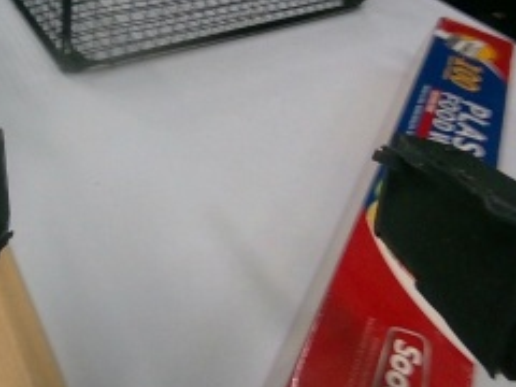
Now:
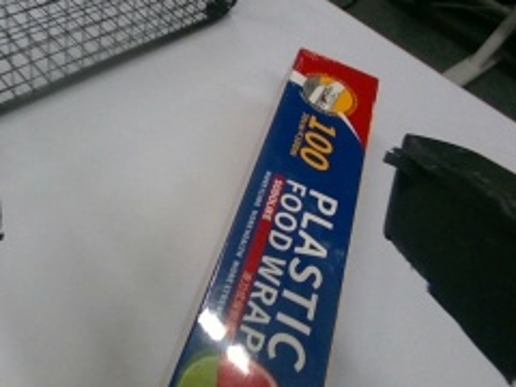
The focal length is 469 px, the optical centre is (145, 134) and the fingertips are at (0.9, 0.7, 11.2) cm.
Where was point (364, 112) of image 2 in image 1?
[504, 62]
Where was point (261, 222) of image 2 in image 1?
[424, 114]
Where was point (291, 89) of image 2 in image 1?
[436, 41]
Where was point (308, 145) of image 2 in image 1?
[457, 75]
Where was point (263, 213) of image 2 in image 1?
[426, 108]
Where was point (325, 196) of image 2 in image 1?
[477, 105]
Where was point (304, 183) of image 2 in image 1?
[457, 95]
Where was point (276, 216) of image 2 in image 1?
[436, 111]
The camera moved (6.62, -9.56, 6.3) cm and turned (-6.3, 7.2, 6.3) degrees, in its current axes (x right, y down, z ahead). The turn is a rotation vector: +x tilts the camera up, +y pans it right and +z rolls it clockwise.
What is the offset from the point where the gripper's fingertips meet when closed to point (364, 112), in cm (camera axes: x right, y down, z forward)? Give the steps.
Same point in image 1: (504, 62)
Lens distortion: small
Without the rotation = (504, 62) rotated by (6.3, -7.2, -6.3) degrees = (414, -18)
Shift in y = -18 - 112 = -130 px
Pixels from centre = -18 - 134 = -152 px
Depth = (focal length * move down - pixels from centre * move ahead) / shift = (469 * (-9.56) - (-152) * 6.3) / (-130) = (-4483.64 - (-957.6)) / (-130) = -3526.04 / (-130) = 27.1 cm
Right of the camera = (x - centre x) * depth / focal length = (364 - 145) * 27.1 / 469 = 12.7 cm
Down from the camera = (y - centre y) * depth / focal length = (112 - 134) * 27.1 / 469 = -1.3 cm
From the fingertips = (right, down, depth) - fingertips = (12.7, -1.3, 27.1) - (0.9, 0.7, 11.2) = (11.8, -2.0, 15.9) cm
Would the fingertips close on that exact spot? no
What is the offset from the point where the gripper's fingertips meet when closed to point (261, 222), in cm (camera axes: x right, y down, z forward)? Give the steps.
Same point in image 1: (424, 114)
Lens distortion: small
Without the rotation = (424, 114) rotated by (6.3, -7.2, -6.3) degrees = (346, 39)
Shift in y = 39 - 222 = -183 px
Pixels from centre = 39 - 134 = -95 px
Depth = (focal length * move down - pixels from centre * move ahead) / shift = (469 * (-9.56) - (-95) * 6.3) / (-183) = (-4483.64 - (-598.5)) / (-183) = -3885.14 / (-183) = 21.2 cm
Right of the camera = (x - centre x) * depth / focal length = (261 - 145) * 21.2 / 469 = 5.2 cm
Down from the camera = (y - centre y) * depth / focal length = (222 - 134) * 21.2 / 469 = 4.0 cm
From the fingertips = (right, down, depth) - fingertips = (5.2, 4.0, 21.2) - (0.9, 0.7, 11.2) = (4.3, 3.3, 10.0) cm
Would the fingertips close on that exact spot? no
